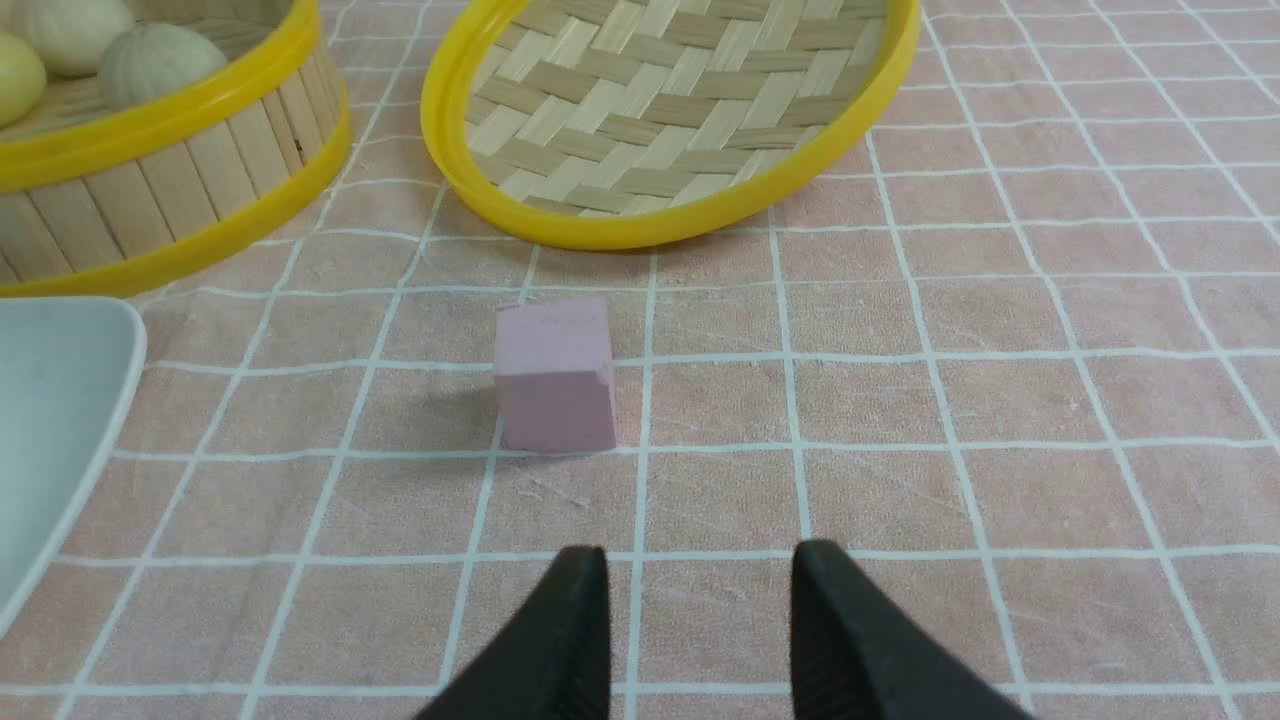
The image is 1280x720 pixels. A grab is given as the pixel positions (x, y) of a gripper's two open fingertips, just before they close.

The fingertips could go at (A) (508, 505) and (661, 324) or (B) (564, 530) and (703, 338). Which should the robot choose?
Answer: A

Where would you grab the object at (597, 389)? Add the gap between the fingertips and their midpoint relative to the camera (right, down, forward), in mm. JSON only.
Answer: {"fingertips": [[473, 407], [650, 389]], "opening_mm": 57, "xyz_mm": [-31, 7, 290]}

